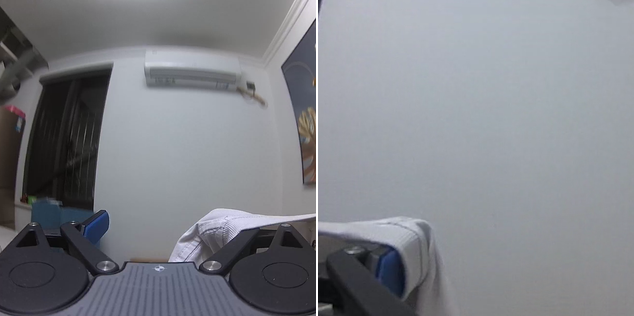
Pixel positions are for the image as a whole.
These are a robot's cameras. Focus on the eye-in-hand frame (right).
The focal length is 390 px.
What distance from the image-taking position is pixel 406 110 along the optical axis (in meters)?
1.400

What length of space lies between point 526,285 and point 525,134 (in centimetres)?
51.9

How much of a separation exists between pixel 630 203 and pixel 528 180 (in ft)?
1.186

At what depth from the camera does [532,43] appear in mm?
1366

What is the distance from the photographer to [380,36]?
1.448 meters

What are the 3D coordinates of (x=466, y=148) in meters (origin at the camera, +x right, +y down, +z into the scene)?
(-0.032, -0.036, 1.355)

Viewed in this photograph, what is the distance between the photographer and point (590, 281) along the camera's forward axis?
122.6 cm

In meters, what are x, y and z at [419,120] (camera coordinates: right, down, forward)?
(-0.206, -0.135, 1.390)

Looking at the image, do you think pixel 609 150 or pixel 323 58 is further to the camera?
pixel 323 58

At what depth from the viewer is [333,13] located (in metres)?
1.496

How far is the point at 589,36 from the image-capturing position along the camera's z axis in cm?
134.4

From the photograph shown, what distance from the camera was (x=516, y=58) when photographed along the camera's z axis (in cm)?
136.7

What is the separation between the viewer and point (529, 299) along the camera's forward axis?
1.248m

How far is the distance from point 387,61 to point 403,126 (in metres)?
0.265

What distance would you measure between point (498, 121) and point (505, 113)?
0.128 feet

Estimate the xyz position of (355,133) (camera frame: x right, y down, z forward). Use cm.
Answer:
(-46.0, -8.7, 142.1)

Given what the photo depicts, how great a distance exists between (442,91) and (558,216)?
60.3cm

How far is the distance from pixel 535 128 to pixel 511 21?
0.421 metres

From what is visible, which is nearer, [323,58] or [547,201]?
[547,201]

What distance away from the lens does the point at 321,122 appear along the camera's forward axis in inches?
57.03
